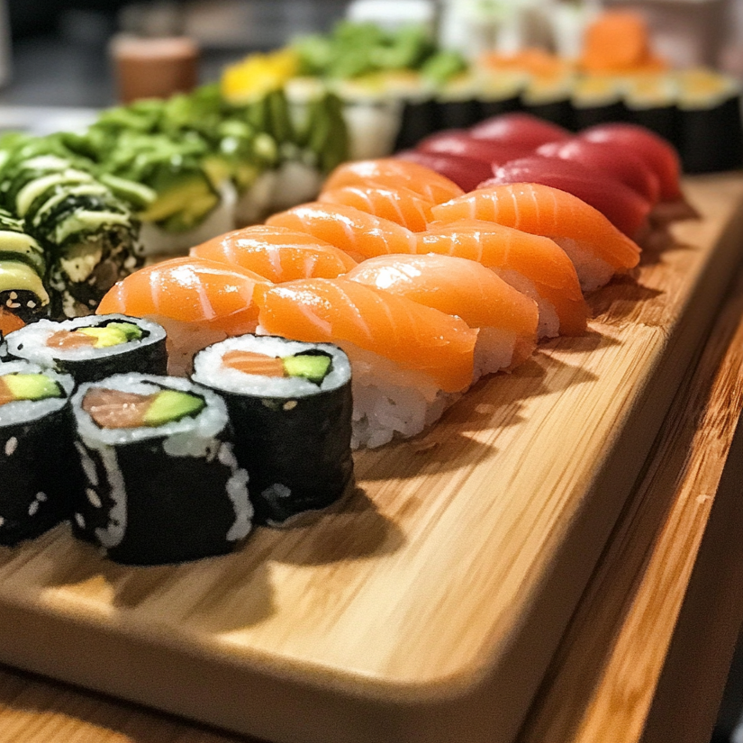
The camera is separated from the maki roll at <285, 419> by 17.5 in.
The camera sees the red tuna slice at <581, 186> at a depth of 23.9 in.
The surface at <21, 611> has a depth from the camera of 16.9 in.
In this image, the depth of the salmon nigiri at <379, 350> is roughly 19.1 in.
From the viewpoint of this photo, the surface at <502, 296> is 20.4 in away.
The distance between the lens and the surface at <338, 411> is 17.8 in.
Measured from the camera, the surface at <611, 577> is 18.5 in away.
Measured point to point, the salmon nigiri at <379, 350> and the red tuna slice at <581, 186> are 6.0 in apart.
